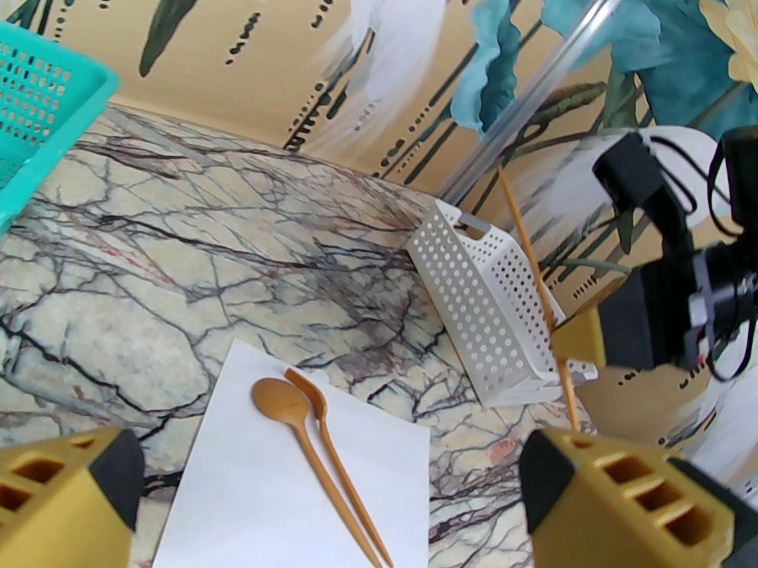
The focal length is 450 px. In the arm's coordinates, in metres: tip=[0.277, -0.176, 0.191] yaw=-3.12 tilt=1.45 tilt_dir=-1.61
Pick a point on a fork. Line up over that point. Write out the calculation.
Fork: pixel (314, 394)
Spot straight below the gripper: (149, 558)
Gap right in the picture ≈ 0.099 m
Gap up in the picture ≈ 0.154 m
Picture right, in the arm's axes = (cos(yaw), sin(yaw)) = (cos(-3.12), sin(-3.12)) = (-1.000, -0.022)
Picture up, in the arm's axes = (-sin(yaw), cos(yaw)) = (0.022, -1.000)
Move = gap right × picture right + gap up × picture up = 0.099 × (-1.000, -0.022) + 0.154 × (0.022, -1.000) = (-0.096, -0.156) m
Goal = tip + move = (0.277, -0.176) + (-0.096, -0.156) = (0.181, -0.332) m
Length of the move = √((-0.096)² + (-0.156)²) = 0.183 m
Lined up before moving (within 0.02 m)? 0.183 ≥ 0.02, so no
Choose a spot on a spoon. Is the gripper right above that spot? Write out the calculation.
Spoon: pixel (280, 399)
Spot straight below the gripper: (149, 558)
Gap right in the picture ≈ 0.072 m
Gap up in the picture ≈ 0.140 m
Picture right, in the arm's axes = (cos(yaw), sin(yaw)) = (cos(-3.12), sin(-3.12)) = (-1.000, -0.022)
Picture up, in the arm's axes = (-sin(yaw), cos(yaw)) = (0.022, -1.000)
Move = gap right × picture right + gap up × picture up = 0.072 × (-1.000, -0.022) + 0.140 × (0.022, -1.000) = (-0.069, -0.142) m
Goal = tip + move = (0.277, -0.176) + (-0.069, -0.142) = (0.208, -0.318) m
Length of the move = √((-0.069)² + (-0.142)²) = 0.158 m
Lined up (within 0.02 m)? 0.158 ≥ 0.02, so no
